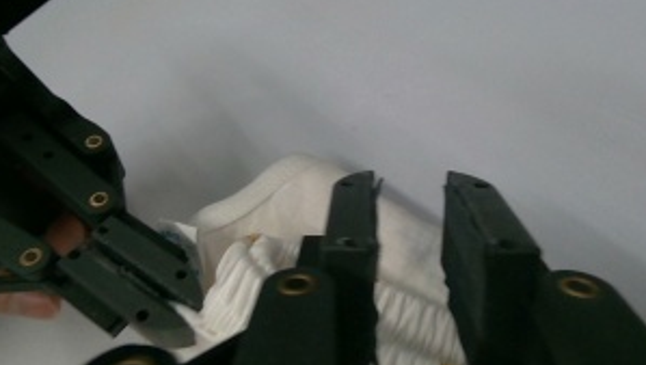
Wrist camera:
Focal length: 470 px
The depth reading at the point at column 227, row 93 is 27 cm.
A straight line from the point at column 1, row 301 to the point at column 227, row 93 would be 14 cm long.
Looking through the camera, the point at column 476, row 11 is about 22 cm away.
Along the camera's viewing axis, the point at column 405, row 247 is 13 cm out.
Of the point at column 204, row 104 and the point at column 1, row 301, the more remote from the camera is the point at column 204, row 104.
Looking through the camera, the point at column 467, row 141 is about 18 cm away.
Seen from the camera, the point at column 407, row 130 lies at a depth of 20 cm.
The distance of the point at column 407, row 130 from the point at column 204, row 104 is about 13 cm.
